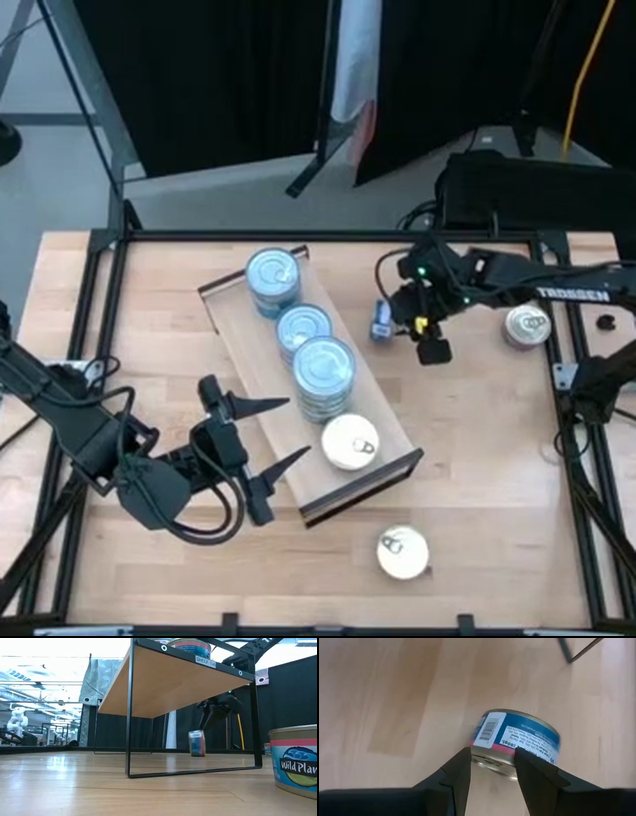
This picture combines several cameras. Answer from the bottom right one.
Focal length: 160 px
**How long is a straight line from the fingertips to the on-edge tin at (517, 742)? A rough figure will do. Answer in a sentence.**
From the fingertips, the distance to the on-edge tin at (517, 742) comes to 2 centimetres.

